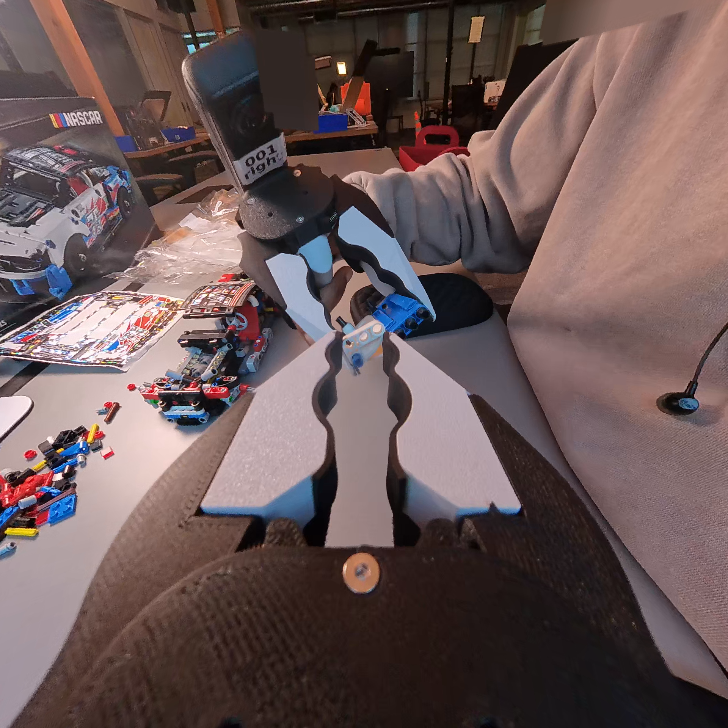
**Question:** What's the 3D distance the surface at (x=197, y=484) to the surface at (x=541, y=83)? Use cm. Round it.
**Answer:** 43

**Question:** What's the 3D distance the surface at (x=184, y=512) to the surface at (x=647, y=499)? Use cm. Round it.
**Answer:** 23

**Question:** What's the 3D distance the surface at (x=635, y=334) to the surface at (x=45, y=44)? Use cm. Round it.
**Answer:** 532

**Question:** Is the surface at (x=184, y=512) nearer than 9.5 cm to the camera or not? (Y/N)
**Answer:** Y

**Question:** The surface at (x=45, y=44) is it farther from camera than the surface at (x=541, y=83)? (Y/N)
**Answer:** Y

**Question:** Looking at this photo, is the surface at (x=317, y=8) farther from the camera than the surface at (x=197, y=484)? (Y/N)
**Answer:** Y

